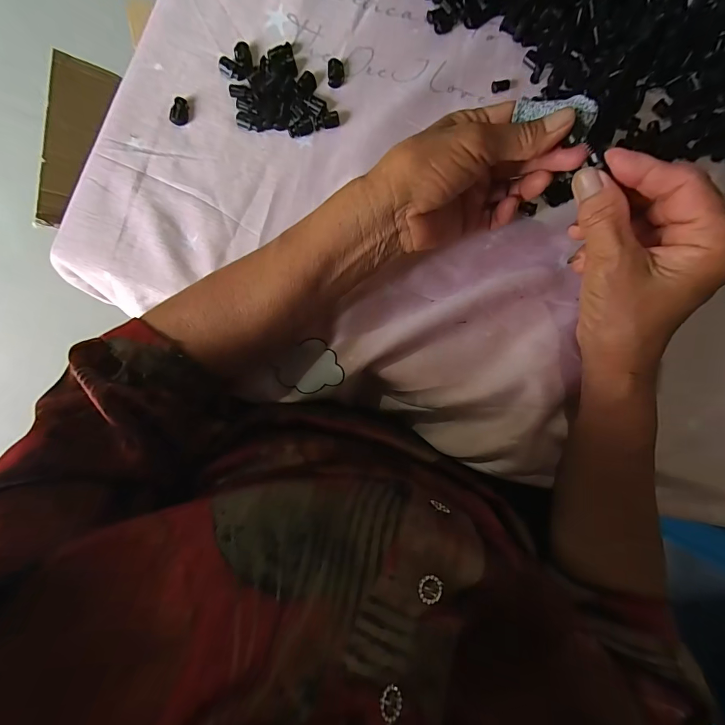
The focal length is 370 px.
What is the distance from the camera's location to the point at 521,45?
1.026ft

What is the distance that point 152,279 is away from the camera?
0.298 metres

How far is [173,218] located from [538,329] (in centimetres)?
30.9

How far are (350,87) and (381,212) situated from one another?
0.563 ft

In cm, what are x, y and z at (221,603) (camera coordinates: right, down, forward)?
(-5.5, 9.4, 14.4)

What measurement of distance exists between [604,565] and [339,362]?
0.230 meters

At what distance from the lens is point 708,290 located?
0.196 metres

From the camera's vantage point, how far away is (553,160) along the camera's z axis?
23.0cm

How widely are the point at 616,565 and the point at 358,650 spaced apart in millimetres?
195

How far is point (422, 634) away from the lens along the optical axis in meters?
0.162

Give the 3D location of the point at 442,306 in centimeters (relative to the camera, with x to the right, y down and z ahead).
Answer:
(6.2, -4.4, 28.5)

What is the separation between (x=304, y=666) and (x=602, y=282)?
24.0cm

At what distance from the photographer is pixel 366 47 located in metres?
0.315

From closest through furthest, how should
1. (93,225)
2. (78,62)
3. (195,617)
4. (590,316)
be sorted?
(195,617) → (590,316) → (93,225) → (78,62)

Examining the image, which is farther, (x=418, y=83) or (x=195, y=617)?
(x=418, y=83)

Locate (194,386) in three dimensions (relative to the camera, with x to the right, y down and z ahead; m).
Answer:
(-0.112, 0.016, 0.245)

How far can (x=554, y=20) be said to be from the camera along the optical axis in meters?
0.301

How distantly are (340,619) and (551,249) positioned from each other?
0.296 meters

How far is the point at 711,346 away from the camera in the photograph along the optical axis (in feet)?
0.958

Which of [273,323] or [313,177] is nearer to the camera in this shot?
[273,323]

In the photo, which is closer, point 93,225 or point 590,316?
point 590,316

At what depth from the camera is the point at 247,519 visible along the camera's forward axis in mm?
160

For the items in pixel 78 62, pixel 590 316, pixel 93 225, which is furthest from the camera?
pixel 78 62
